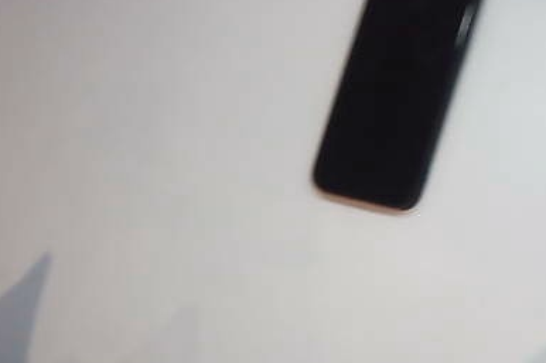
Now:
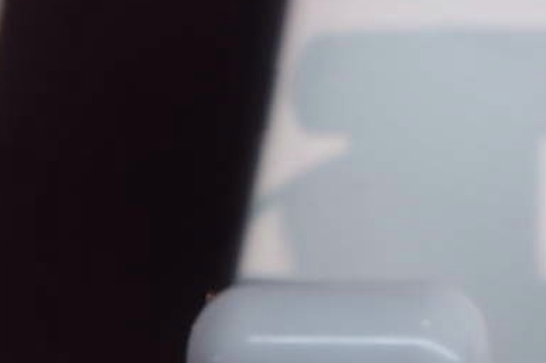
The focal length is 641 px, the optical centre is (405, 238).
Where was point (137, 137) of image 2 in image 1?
[413, 69]
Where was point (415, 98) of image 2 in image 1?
[539, 43]
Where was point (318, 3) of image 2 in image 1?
[497, 8]
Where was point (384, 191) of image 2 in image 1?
[521, 87]
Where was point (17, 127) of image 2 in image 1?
[364, 71]
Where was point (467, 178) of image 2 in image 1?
out of view
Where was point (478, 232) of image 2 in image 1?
out of view
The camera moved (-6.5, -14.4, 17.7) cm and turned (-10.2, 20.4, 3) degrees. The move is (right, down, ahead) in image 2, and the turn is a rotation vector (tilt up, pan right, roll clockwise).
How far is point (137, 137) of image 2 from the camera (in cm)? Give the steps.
Match in image 1: (413, 69)
Lens distortion: small
Corrected for the turn = (413, 69) rotated by (10.2, -20.4, -3) degrees = (153, -72)
Parallax in y = -72 - 137 = -209 px
Pixels from centre = -72 - 238 = -310 px
Depth = (focal length × move down - pixels from centre × move ahead) / parallax = (641 × (-14.4) - (-310) × 17.7) / (-209) = (-9230.4 - (-5487)) / (-209) = -3743.4 / (-209) = 17.9 cm
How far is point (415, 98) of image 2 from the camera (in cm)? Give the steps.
Match in image 1: (539, 43)
Lens distortion: small
Corrected for the turn = (539, 43) rotated by (10.2, -20.4, -3) degrees = (295, -90)
Parallax in y = -90 - 98 = -188 px
Pixels from centre = -90 - 238 = -328 px
Depth = (focal length × move down - pixels from centre × move ahead) / parallax = (641 × (-14.4) - (-328) × 17.7) / (-188) = (-9230.4 - (-5805.6)) / (-188) = -3424.8 / (-188) = 18.2 cm
